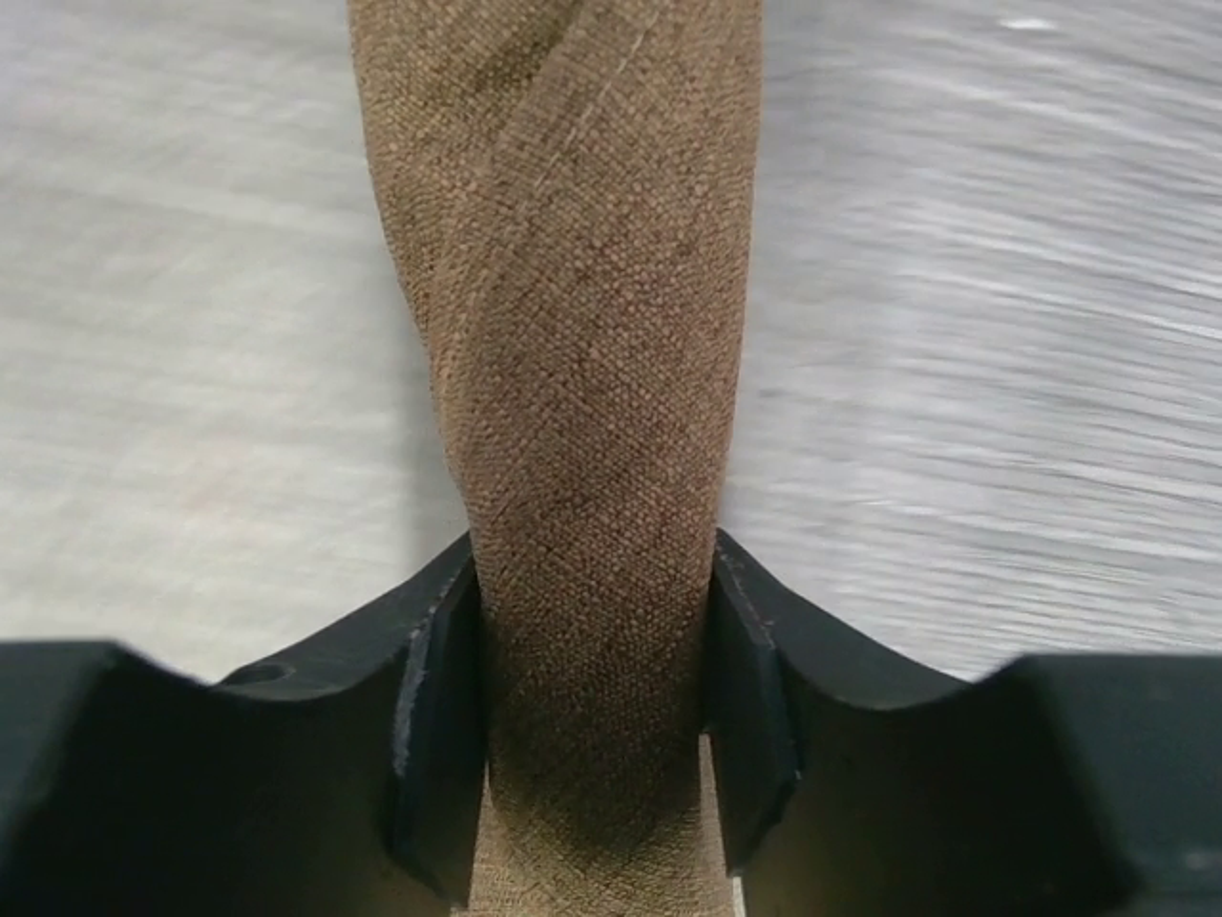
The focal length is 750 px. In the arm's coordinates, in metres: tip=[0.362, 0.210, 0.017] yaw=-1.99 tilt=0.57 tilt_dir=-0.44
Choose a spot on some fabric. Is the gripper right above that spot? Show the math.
Fabric: pixel (562, 144)
Going straight down, the gripper lands at: (599, 547)
Offset right in the picture ≈ -0.004 m
Offset up in the picture ≈ 0.071 m
Picture right, in the arm's axes = (cos(yaw), sin(yaw)) = (cos(-1.99), sin(-1.99)) = (-0.407, -0.913)
Picture up, in the arm's axes = (-sin(yaw), cos(yaw)) = (0.913, -0.407)
Move = offset right × picture right + offset up × picture up = -0.004 × (-0.407, -0.913) + 0.071 × (0.913, -0.407) = (0.066, -0.025) m
New position = tip + move = (0.362, 0.210) + (0.066, -0.025) = (0.428, 0.185) m
Distance to move = √(0.066² + (-0.025)²) = 0.071 m
Lined up (within 0.02 m)? 0.071 ≥ 0.02, so no
